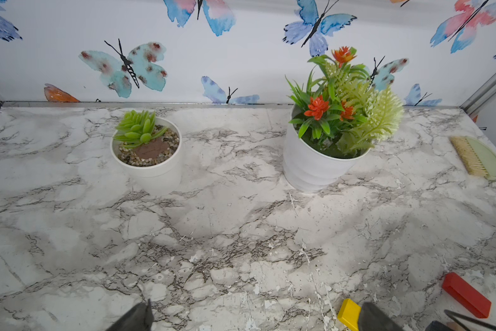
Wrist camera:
Question: Lateral offset direction of the red block at (456,286) relative to the TCP: left or right?
Answer: right

Question: Suppose you drive the end effector forward by 20 cm. Would you still come up short of the red block at (456,286)? (yes/no)
Answer: no

